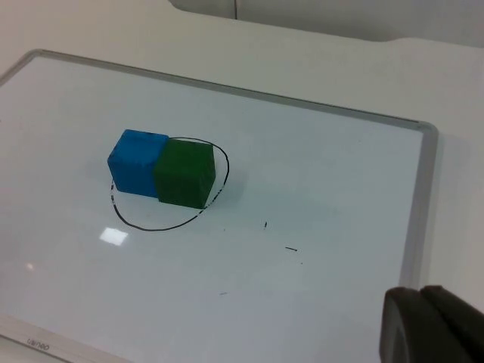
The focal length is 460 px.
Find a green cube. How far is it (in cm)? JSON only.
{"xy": [184, 172], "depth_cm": 44.3}
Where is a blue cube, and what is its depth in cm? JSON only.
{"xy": [137, 151], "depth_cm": 46.2}
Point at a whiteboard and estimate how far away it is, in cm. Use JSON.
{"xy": [214, 289], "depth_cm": 41.0}
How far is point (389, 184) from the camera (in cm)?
49.1
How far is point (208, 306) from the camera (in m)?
0.40
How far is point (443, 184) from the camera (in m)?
0.49
